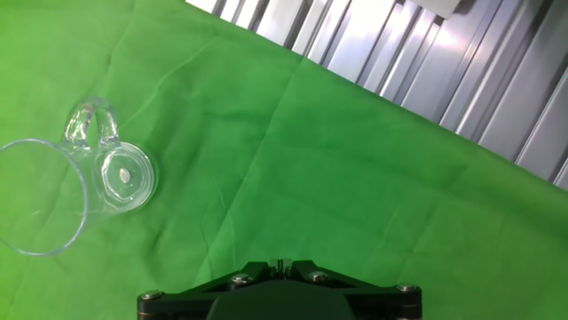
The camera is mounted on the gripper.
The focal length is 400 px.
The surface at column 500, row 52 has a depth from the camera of 372 mm.
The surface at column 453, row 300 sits 397 mm from the camera.
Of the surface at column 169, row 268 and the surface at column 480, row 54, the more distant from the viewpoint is the surface at column 169, row 268.
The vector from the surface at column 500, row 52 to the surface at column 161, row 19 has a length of 329 mm.
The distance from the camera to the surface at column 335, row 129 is 395 mm.
